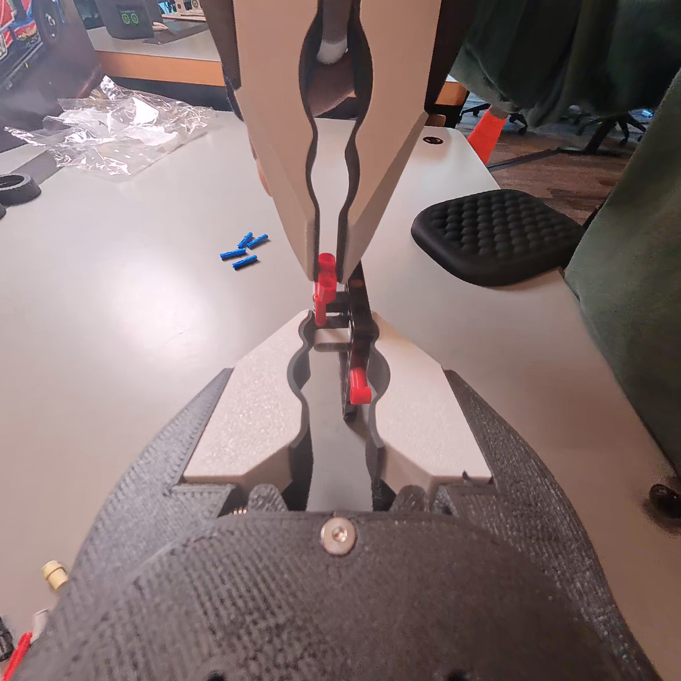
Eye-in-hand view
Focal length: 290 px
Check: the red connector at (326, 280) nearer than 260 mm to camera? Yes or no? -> yes
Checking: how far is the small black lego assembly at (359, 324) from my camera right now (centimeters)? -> Around 11.4 cm.
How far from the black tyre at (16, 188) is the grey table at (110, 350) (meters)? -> Straight line: 0.257 m.
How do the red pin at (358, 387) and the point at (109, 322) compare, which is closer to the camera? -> The closer one is the red pin at (358, 387).
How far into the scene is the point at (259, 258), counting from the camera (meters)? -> It's 0.271 m away.
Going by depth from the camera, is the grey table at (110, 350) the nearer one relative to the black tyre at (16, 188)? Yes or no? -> yes
